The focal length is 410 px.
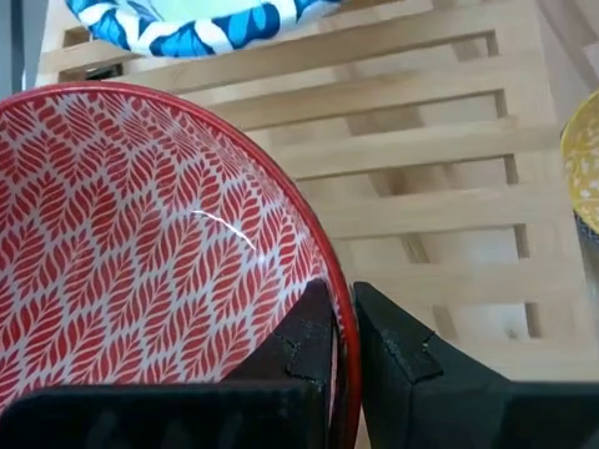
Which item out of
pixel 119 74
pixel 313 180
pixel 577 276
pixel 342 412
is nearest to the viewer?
pixel 342 412

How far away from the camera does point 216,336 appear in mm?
130

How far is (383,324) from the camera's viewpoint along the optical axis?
77 mm

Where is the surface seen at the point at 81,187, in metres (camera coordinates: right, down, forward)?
(-0.074, -0.013, 0.138)

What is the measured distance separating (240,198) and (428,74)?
95 mm

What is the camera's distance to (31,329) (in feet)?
0.455

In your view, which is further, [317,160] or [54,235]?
[317,160]

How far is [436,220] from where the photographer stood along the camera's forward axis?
5.85 inches

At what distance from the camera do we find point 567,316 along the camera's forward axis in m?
0.130

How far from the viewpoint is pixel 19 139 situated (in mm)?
126

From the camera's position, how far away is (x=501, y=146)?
5.85 inches

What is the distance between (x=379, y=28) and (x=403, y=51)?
0.052ft

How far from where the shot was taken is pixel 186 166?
13.0cm

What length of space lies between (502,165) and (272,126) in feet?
0.306

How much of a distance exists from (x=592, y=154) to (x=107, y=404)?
345 millimetres

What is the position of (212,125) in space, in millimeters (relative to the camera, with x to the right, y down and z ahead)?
(-22, -25, 102)

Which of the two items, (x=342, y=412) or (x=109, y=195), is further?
(x=109, y=195)
